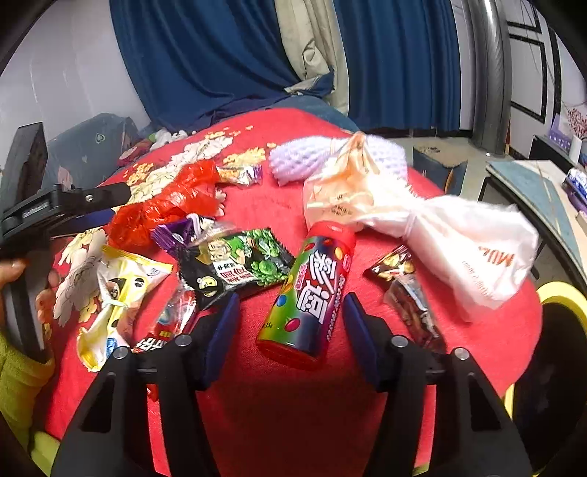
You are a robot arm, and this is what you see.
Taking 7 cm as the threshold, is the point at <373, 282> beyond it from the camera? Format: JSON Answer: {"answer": true}
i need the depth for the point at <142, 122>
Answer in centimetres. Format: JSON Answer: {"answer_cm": 135.3}
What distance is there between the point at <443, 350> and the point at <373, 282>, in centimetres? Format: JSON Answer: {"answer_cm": 6.2}
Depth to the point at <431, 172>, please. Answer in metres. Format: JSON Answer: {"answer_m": 0.980}
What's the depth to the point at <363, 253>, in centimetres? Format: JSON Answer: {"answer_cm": 15.5}
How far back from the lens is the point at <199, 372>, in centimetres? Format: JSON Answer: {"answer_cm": 6.4}
